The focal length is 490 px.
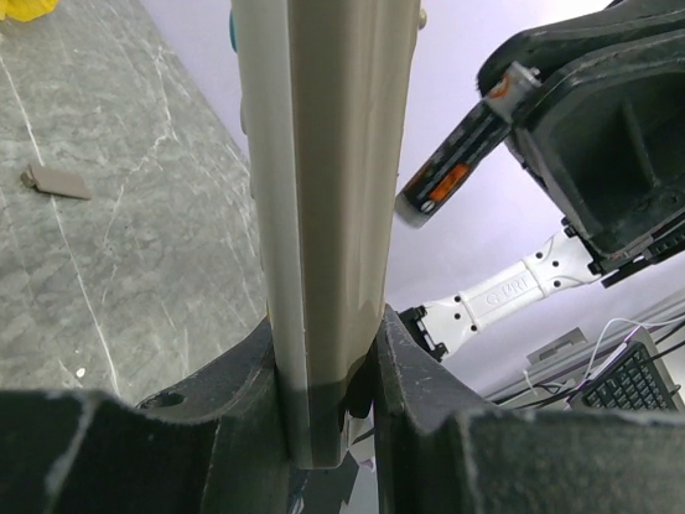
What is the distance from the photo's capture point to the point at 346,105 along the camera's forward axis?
0.181ft

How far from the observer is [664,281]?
76.7 cm

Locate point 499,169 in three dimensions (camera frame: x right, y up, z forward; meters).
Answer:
(0.253, 0.141, 0.769)

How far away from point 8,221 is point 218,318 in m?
0.20

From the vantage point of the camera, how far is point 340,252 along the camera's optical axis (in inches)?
2.79

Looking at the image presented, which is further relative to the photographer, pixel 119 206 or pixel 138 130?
pixel 138 130

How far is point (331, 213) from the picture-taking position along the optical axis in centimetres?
6.6

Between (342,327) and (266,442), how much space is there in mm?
22

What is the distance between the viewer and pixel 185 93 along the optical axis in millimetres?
729

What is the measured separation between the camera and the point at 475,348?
2.821ft

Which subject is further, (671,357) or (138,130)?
(671,357)

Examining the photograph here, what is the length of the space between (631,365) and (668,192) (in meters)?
0.69

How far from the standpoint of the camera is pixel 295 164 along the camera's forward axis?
6.0 centimetres

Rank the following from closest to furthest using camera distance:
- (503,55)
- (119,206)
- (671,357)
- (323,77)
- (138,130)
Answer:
1. (323,77)
2. (503,55)
3. (119,206)
4. (138,130)
5. (671,357)

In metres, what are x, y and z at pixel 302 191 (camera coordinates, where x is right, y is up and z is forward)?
(-0.005, 0.009, 0.063)

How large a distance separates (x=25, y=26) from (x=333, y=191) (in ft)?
1.86

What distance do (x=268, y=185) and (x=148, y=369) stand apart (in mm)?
355

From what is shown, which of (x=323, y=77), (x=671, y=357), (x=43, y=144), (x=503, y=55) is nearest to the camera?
(x=323, y=77)

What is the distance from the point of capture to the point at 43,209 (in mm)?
375

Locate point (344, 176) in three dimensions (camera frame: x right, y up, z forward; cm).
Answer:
(0.0, 1.0, 6.2)

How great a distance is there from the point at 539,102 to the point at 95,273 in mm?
372

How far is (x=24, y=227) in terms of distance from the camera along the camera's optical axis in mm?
351

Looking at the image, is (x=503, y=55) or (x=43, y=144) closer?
(x=503, y=55)
